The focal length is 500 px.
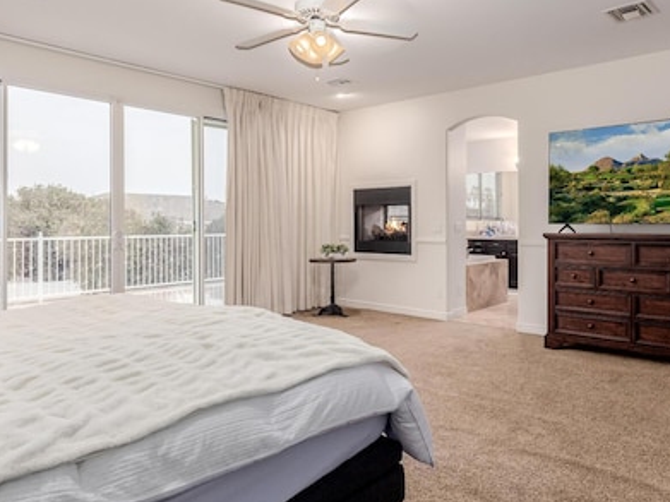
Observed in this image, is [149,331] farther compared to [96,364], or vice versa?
[149,331]

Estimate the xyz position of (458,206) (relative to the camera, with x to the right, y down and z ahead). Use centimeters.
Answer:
(149, -54, 587)

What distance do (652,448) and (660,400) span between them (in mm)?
793

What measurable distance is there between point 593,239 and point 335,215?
348 cm

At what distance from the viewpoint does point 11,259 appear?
15.7 ft

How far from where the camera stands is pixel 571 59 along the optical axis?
170 inches

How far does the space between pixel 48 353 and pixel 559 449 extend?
2250mm

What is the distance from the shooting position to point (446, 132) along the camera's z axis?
5.65 metres

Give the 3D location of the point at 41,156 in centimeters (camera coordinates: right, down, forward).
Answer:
(-256, -85, 463)

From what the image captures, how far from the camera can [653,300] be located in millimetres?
3822

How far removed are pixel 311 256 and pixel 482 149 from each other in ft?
14.0

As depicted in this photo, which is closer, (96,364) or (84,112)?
(96,364)

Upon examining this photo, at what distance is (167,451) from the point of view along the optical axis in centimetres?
114

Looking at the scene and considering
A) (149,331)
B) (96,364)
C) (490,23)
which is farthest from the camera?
(490,23)

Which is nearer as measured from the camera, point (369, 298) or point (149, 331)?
point (149, 331)

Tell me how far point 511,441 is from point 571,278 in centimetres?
220

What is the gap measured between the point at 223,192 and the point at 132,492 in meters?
4.87

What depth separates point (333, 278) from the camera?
6.25 meters

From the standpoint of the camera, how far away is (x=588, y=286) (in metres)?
4.18

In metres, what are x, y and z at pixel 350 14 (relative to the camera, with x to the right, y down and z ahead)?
(0.12, -1.69, 3.49)

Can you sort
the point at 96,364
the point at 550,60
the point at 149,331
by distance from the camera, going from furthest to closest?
the point at 550,60 → the point at 149,331 → the point at 96,364

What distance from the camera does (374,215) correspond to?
6492mm

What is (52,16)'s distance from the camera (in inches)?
147
